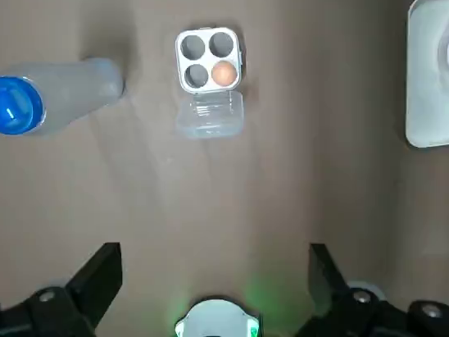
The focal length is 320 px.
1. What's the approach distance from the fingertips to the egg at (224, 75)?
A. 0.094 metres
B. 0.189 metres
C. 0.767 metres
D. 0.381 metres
D
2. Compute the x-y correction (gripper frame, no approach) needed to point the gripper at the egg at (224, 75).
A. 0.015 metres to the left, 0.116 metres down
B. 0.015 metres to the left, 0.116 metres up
B
